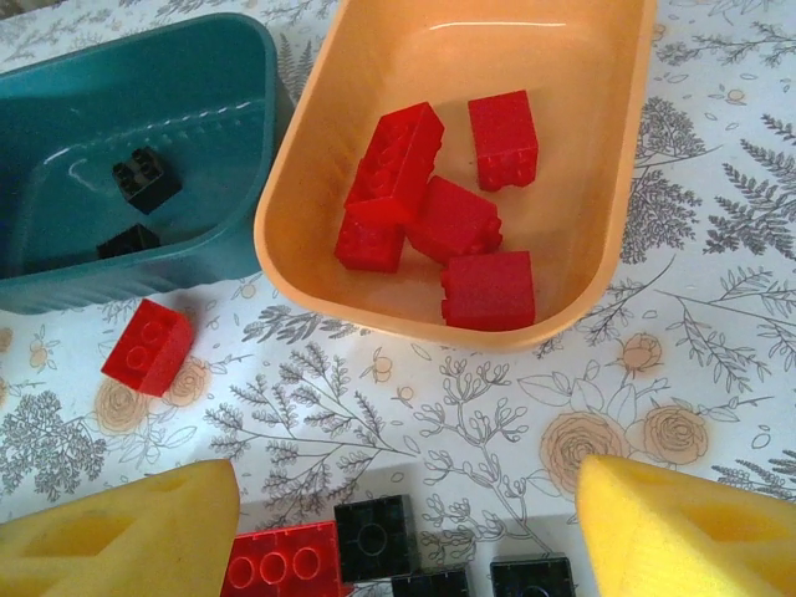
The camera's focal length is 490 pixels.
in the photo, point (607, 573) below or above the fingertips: below
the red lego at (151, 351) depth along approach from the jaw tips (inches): 6.5
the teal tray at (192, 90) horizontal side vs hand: left
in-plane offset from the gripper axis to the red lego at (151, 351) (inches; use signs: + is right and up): [-5.5, -2.8]
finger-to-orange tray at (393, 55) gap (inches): 11.8
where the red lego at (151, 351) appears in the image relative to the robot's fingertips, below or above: above
